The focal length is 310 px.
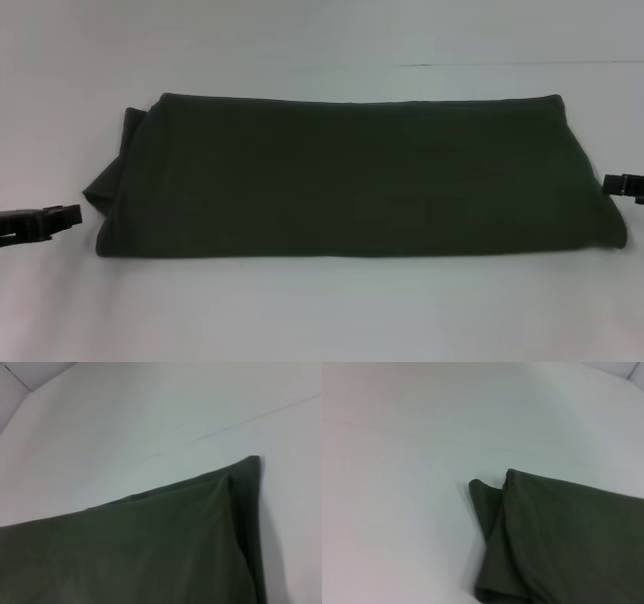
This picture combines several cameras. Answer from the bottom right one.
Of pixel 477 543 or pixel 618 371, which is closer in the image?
pixel 477 543

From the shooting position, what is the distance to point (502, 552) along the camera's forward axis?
0.958 feet

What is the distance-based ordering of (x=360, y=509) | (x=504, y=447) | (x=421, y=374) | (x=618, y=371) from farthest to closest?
(x=618, y=371) > (x=421, y=374) > (x=504, y=447) > (x=360, y=509)

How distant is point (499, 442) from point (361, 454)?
0.650 feet

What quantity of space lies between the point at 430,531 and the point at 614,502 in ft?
0.946

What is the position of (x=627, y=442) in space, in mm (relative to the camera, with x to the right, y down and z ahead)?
(309, -89, 650)

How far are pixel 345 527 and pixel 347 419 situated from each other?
155 mm

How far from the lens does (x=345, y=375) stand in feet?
1.386

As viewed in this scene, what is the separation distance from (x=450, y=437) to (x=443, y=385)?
0.496 ft

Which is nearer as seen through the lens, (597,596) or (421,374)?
(597,596)

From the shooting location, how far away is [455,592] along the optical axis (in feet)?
0.806

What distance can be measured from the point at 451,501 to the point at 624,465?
37.9 cm

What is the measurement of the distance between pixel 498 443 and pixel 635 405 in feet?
2.187

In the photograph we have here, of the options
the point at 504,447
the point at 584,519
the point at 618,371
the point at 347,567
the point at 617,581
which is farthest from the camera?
the point at 618,371

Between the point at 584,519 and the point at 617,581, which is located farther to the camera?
the point at 584,519

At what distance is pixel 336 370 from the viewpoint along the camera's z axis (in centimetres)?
42.4

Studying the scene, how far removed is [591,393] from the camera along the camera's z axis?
2.715ft

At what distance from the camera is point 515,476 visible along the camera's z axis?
392mm

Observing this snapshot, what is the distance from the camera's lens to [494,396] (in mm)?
561

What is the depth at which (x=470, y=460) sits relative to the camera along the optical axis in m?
0.384

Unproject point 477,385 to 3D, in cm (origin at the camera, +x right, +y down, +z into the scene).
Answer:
(-0.4, -18.4, 57.0)

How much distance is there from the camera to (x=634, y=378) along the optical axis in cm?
112.2

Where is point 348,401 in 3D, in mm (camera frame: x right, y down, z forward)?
(-160, -102, 379)
